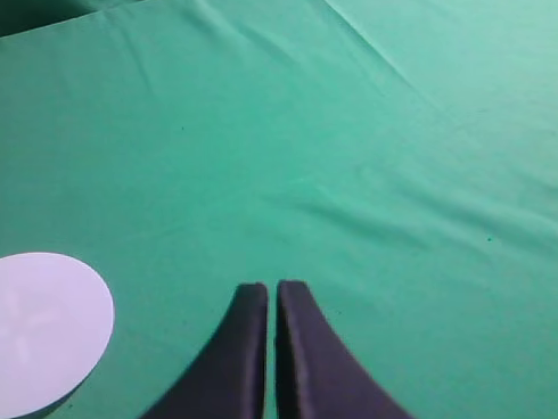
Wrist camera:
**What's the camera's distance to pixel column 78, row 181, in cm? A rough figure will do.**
Approximately 46 cm

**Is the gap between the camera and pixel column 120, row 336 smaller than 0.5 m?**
Yes

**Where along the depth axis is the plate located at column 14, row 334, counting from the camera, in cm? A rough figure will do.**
Approximately 36 cm

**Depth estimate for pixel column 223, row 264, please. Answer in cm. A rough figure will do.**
Approximately 40 cm

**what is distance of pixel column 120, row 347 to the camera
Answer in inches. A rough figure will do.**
Approximately 14 in

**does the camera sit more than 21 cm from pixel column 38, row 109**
Yes

